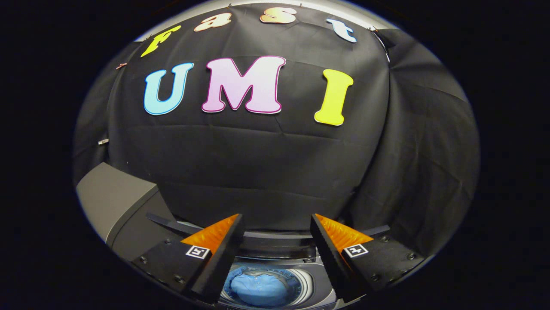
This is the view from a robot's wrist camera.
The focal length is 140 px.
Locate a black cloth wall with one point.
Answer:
(266, 172)
